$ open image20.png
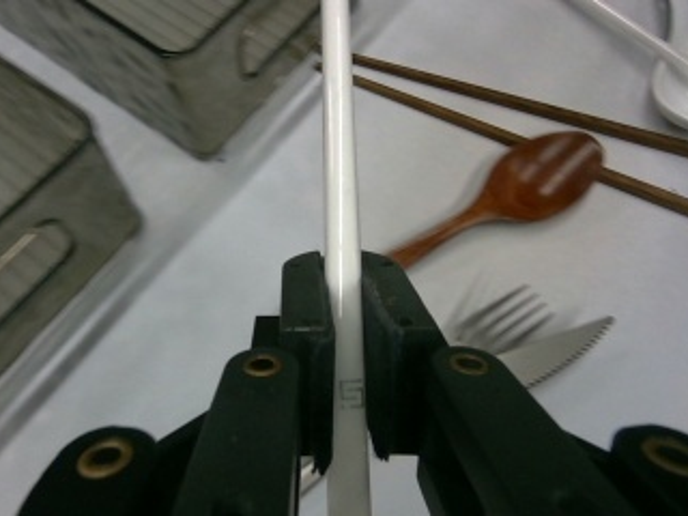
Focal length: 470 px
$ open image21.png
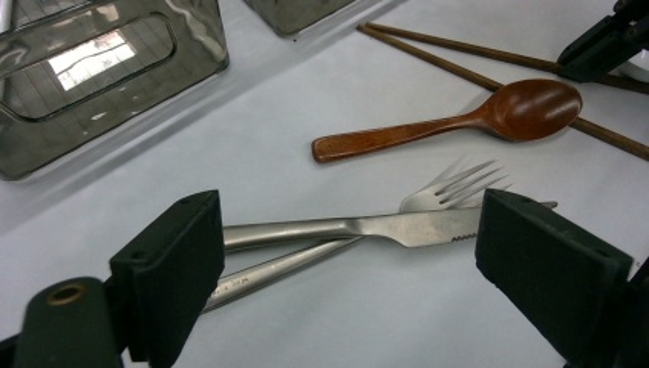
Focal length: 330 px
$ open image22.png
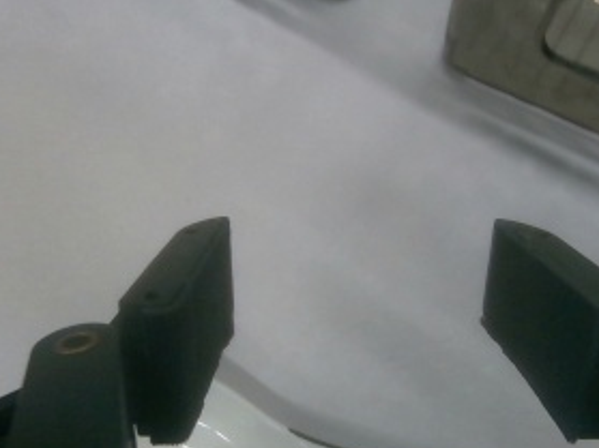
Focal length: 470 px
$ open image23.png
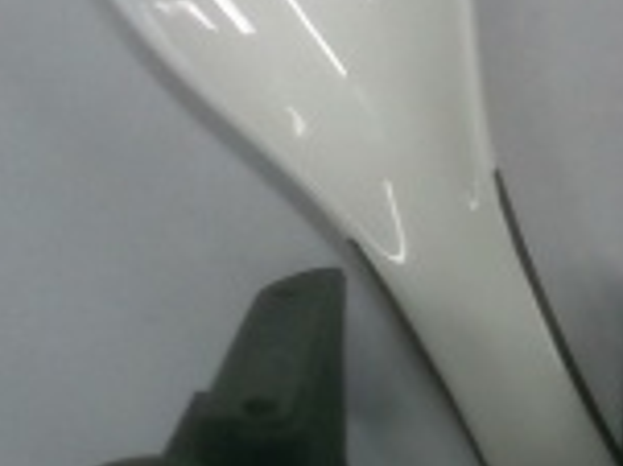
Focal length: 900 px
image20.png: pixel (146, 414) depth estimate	19.5 cm.
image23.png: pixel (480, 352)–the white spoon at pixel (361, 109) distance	3.4 cm.
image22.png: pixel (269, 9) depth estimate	21.2 cm.
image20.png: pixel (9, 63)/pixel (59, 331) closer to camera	Pixel (9, 63).
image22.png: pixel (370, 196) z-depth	18.2 cm.
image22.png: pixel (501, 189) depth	17.5 cm.
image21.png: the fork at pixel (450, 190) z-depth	20.5 cm.
